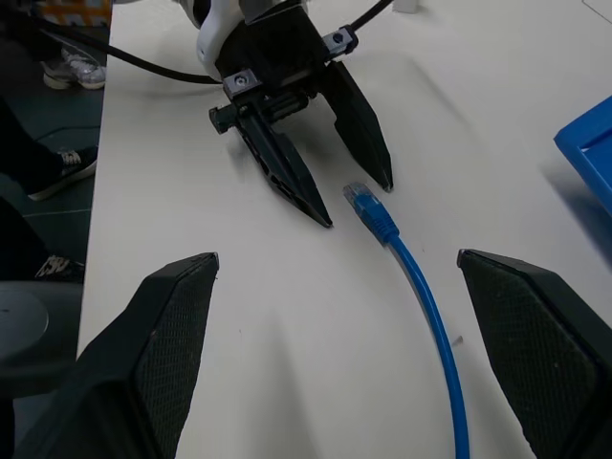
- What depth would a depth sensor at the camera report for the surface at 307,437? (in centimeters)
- roughly 14.7 centimeters
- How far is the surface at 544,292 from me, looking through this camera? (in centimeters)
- roughly 7.1 centimeters
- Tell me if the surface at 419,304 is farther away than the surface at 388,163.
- no
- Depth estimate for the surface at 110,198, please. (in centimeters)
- roughly 21.8 centimeters
